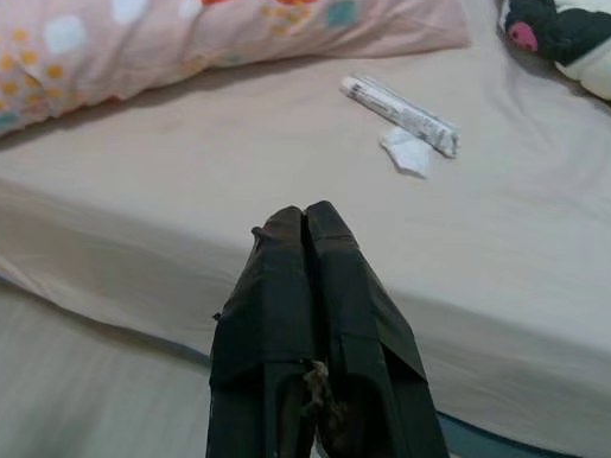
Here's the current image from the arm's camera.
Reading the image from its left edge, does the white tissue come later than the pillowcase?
yes

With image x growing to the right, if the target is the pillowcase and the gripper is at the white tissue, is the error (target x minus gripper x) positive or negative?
negative

